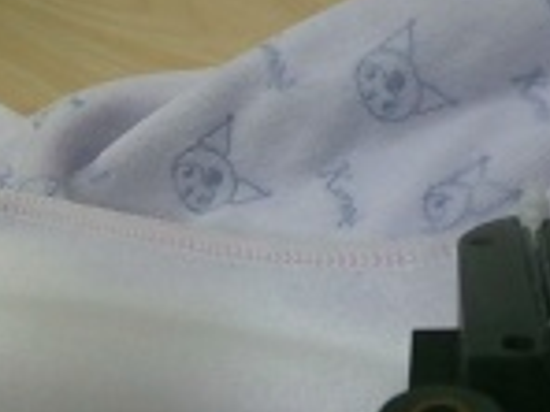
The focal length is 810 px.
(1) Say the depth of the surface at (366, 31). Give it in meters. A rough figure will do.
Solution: 0.24 m
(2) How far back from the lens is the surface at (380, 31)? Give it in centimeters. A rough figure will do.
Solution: 23 cm
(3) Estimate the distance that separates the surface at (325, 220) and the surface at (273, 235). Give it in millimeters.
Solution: 14 mm
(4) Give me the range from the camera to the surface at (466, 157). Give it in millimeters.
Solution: 210 mm
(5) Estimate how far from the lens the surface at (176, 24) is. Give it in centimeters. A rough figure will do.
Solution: 33 cm
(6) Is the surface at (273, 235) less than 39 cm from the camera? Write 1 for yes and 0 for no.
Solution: 1
